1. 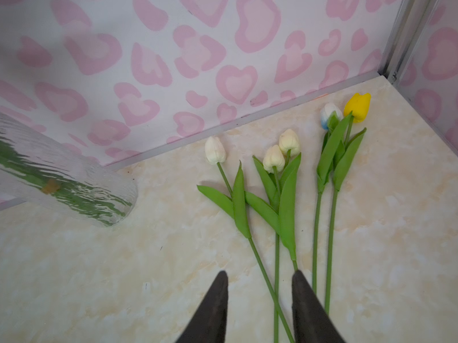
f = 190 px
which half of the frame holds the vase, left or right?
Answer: left
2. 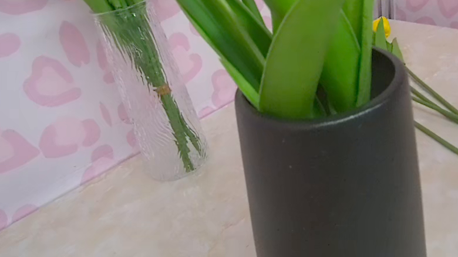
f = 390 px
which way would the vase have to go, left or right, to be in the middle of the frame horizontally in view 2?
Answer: right
